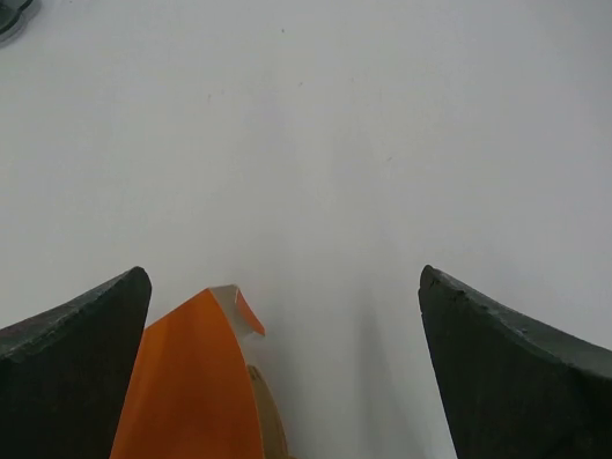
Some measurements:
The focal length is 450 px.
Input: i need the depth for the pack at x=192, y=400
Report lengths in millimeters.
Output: 140 mm
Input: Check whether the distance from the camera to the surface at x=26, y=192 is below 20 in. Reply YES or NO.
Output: YES
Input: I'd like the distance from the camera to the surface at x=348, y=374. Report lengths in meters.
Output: 0.200 m
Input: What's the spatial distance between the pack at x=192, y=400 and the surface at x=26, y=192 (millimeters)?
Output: 189 mm
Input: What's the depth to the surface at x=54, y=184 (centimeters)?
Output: 25.9 cm
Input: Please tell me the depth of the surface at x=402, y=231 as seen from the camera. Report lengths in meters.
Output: 0.235 m
